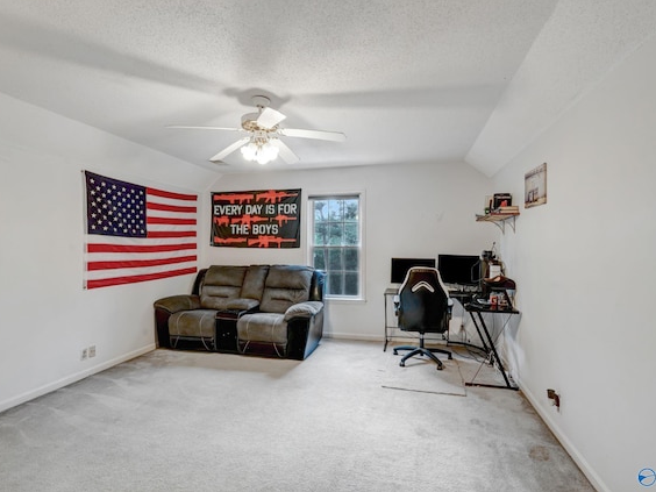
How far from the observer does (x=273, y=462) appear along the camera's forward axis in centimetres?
206

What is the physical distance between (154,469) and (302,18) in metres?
2.73

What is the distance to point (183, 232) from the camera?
493 centimetres

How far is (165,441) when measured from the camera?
90.3 inches

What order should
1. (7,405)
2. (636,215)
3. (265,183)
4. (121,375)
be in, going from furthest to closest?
(265,183) → (121,375) → (7,405) → (636,215)

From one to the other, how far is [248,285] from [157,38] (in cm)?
344

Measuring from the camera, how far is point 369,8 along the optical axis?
152 centimetres

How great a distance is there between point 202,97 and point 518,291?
3.36 m

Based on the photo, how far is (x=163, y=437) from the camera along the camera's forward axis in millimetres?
2337

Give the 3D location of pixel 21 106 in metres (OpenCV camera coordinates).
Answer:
(-2.44, -1.11, 2.61)

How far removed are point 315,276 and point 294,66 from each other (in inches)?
118

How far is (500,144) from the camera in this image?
3.25 meters

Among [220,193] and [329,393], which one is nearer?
[329,393]

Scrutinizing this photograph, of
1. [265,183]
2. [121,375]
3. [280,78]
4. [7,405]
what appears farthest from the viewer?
[265,183]

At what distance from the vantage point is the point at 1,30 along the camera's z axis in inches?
69.2

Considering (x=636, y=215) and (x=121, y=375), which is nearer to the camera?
(x=636, y=215)

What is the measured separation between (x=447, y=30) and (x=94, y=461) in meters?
3.32

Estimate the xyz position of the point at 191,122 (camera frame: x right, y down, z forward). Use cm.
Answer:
(-129, -116, 305)

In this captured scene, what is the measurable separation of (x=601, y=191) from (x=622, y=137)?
299mm

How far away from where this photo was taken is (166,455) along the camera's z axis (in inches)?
84.3

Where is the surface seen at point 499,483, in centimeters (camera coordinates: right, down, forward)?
(100, 138, 184)

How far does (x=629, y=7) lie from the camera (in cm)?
134

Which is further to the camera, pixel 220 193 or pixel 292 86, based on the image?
pixel 220 193
